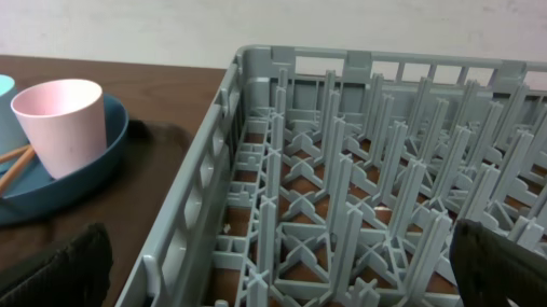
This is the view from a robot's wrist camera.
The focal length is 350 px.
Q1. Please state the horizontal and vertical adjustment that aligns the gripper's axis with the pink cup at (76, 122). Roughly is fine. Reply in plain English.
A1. The alignment correction needed for the pink cup at (76, 122) in the gripper's own frame is 0.17 meters to the left and 0.05 meters down.

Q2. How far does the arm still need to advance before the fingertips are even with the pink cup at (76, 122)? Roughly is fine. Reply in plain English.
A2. 0.20 meters more.

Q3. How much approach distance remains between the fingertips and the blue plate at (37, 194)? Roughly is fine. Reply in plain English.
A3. About 0.16 meters, forward only.

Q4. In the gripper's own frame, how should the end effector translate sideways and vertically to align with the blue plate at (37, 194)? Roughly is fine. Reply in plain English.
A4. Move the gripper 0.19 meters to the left and 0.10 meters down.

